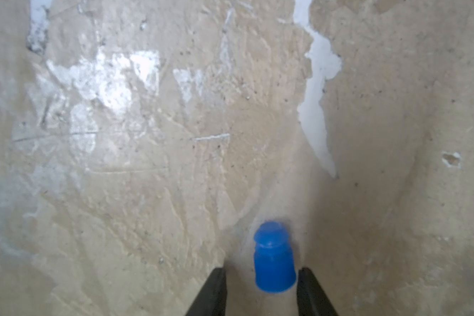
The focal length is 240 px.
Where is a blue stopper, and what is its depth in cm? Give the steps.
Position in the image: (274, 266)
Opposite edges: (254, 258), (292, 255)
Apparent span = √((292 - 254)² + (258 - 255)²) = 38 px
Physical span ≈ 1.5 cm
Depth = focal length × physical span / apparent span = 240 × 1.5 / 38 = 9.5 cm
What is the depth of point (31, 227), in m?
0.09
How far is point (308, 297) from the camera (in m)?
0.08
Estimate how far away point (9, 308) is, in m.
0.09
